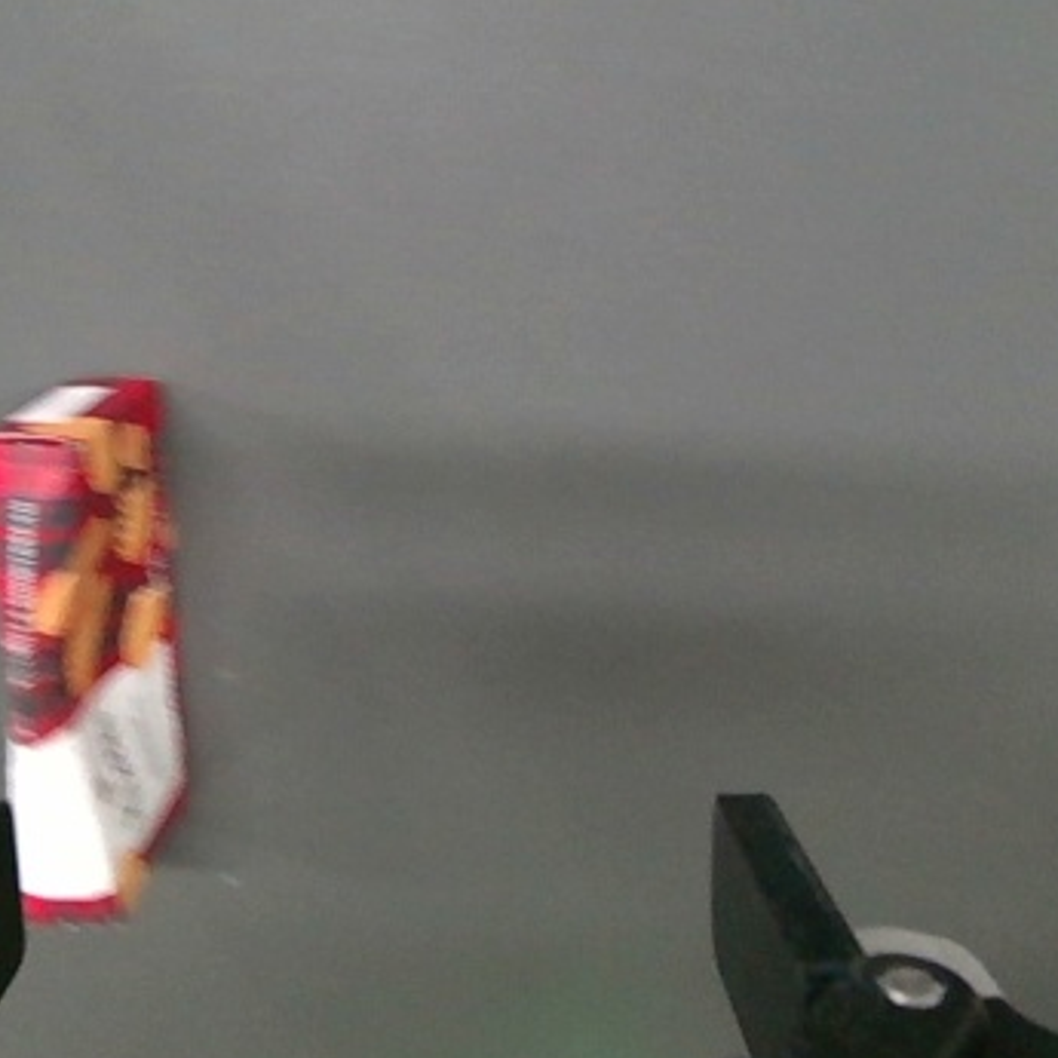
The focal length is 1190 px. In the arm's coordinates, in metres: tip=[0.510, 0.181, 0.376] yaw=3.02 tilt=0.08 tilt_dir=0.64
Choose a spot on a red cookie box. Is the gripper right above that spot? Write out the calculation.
Red cookie box: pixel (81, 648)
Spot straight below the gripper: (458, 361)
Error right in the picture: about -0.151 m
Error up in the picture: about -0.105 m
Picture right, in the arm's axes = (cos(yaw), sin(yaw)) = (cos(3.02), sin(3.02)) = (-0.993, 0.121)
Picture up, in the arm's axes = (-sin(yaw), cos(yaw)) = (-0.121, -0.993)
Move = error right * picture right + error up * picture up = -0.151 * (-0.993, 0.121) + (-0.105) * (-0.121, -0.993) = (0.163, 0.086) m
New position = tip + move = (0.510, 0.181) + (0.163, 0.086) = (0.673, 0.267) m
Distance to move = sqrt(0.163^2 + 0.086^2) = 0.184 m
Lined up (within 0.02 m)? 0.184 >= 0.02, so no
